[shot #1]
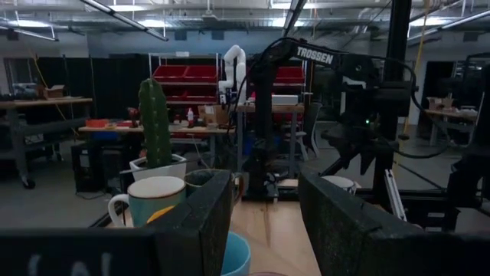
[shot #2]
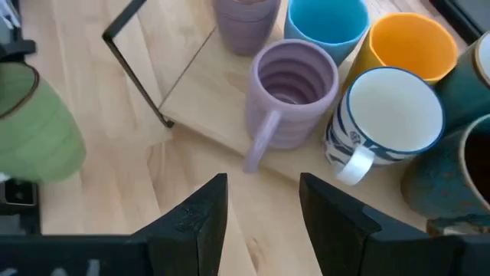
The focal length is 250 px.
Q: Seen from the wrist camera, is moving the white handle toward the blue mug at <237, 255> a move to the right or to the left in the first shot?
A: right
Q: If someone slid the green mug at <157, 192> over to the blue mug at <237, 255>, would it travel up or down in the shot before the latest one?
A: down
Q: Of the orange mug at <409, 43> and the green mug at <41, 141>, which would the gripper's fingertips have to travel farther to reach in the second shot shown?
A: orange mug
